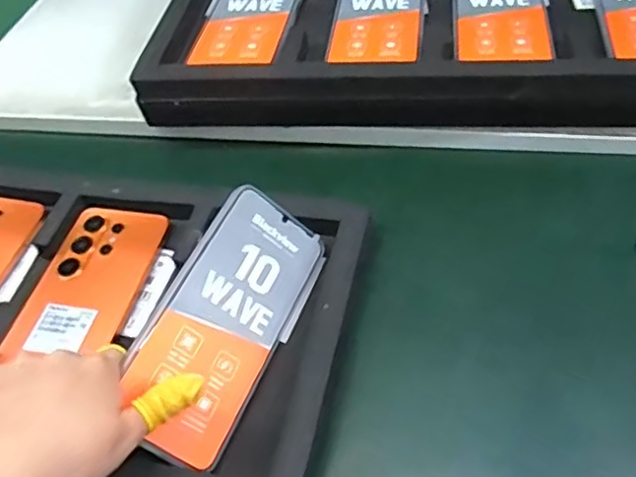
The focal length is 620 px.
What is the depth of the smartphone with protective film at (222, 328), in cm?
39.6
